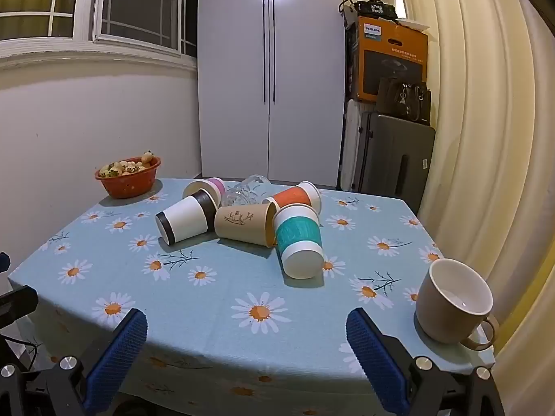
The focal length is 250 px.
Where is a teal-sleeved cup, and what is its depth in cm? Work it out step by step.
Position in the image: (296, 221)
Edges: (276, 244), (320, 238)
Span in pixels = √((320 − 276)² + (244 − 238)²) = 44 px
Physical span ≈ 5.9 cm
Depth = focal length × physical span ÷ span in pixels = 250 × 5.9 ÷ 44 = 33.5 cm
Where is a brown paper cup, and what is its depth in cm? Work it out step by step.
Position in the image: (248, 223)
Edges: (214, 222), (273, 225)
Span in pixels = √((273 − 214)² + (225 − 222)²) = 59 px
Physical span ≈ 9.1 cm
Depth = focal length × physical span ÷ span in pixels = 250 × 9.1 ÷ 59 = 38.6 cm
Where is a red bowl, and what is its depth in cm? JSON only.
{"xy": [122, 187], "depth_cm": 54.6}
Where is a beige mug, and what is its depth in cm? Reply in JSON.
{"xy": [451, 318], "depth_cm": 18.4}
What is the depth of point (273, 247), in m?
0.395
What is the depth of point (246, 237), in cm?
37.4
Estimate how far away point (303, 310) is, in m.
0.281
